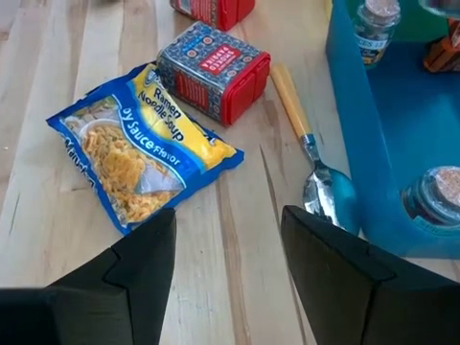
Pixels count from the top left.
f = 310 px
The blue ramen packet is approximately 9.4 centimeters in width.
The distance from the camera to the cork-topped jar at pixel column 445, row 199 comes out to 18.5 centimeters.
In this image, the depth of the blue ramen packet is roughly 23.6 centimeters.
